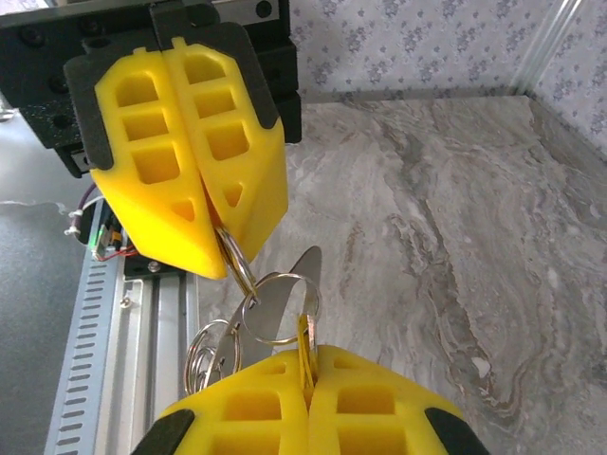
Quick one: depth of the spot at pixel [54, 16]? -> 10.8 centimetres
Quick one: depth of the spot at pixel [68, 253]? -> 44.5 centimetres
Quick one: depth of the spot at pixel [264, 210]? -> 10.2 centimetres
